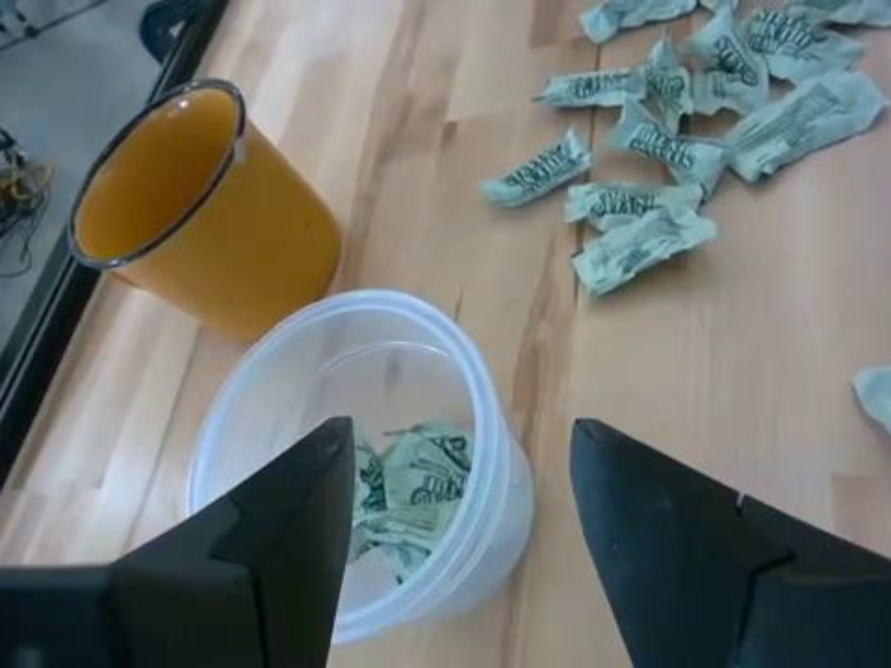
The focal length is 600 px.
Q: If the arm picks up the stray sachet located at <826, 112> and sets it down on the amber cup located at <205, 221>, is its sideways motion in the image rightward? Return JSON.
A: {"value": "no"}
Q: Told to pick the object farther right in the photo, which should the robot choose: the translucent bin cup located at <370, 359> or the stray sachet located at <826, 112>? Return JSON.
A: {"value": "the stray sachet"}
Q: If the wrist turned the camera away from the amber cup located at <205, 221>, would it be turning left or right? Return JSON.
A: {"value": "right"}
